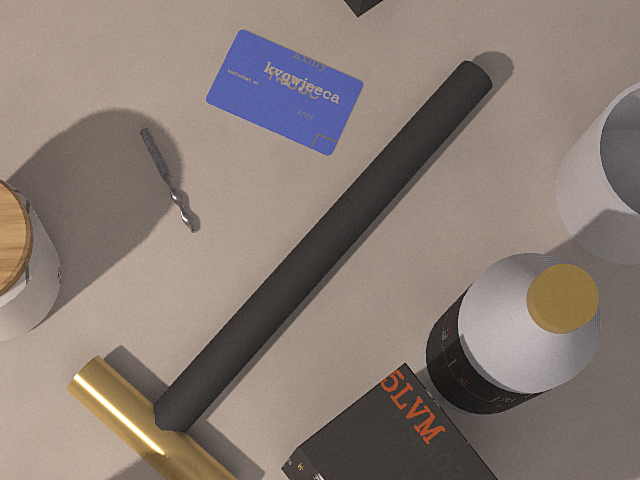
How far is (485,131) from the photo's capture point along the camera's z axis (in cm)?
79.9

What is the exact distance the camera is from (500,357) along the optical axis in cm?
61.1

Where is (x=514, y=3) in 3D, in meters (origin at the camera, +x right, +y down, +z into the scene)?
(0.126, -0.153, 0.821)

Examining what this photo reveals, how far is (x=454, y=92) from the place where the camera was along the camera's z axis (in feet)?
2.546

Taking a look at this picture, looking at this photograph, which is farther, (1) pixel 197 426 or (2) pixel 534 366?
(1) pixel 197 426

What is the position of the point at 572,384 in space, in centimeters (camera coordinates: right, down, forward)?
(15.2, 8.7, 76.5)

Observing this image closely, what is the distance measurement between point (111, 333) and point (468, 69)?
0.270m

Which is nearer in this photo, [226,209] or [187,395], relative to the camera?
[187,395]

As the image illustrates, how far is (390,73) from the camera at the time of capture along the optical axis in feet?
2.635

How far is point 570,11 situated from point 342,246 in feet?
0.736

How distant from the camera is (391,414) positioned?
0.586 m

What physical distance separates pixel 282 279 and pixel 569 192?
0.181 metres

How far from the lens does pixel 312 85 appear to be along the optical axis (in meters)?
0.796

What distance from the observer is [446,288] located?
773 millimetres

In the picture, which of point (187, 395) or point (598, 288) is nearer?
point (187, 395)

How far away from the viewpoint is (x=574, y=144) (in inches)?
30.77

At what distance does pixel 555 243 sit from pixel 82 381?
299 millimetres
